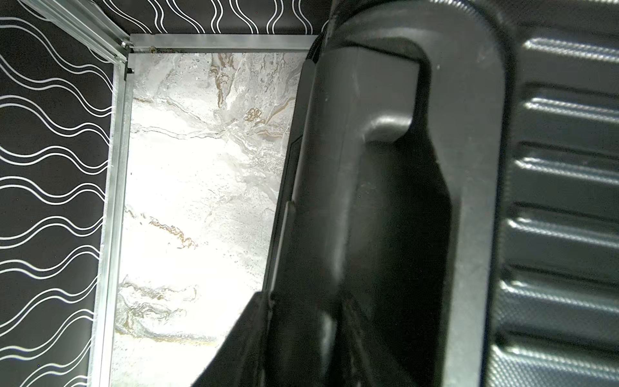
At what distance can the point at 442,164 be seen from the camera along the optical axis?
0.082 meters

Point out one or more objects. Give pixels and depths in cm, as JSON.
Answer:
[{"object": "black moulded suitcase handle", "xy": [334, 161], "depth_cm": 8.4}]

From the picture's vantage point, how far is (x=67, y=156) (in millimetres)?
278

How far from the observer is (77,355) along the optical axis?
29.1 centimetres

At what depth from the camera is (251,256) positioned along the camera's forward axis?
278mm

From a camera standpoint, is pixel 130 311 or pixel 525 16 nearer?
pixel 525 16

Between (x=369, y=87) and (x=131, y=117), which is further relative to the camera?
(x=131, y=117)

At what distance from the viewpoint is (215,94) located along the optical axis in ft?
0.961

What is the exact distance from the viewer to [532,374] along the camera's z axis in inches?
3.03

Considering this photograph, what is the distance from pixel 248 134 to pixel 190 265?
17.7cm

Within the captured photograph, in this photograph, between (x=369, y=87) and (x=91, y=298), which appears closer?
(x=369, y=87)

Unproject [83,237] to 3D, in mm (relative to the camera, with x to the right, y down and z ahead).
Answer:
(-308, 64, 298)

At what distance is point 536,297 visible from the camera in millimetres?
80

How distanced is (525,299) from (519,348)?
16 mm

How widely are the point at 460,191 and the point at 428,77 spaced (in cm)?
4.3

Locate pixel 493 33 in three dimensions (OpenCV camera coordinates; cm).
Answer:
(7.4, -5.7, 8.5)

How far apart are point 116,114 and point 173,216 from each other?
0.173m

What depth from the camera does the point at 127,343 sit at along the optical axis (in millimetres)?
272
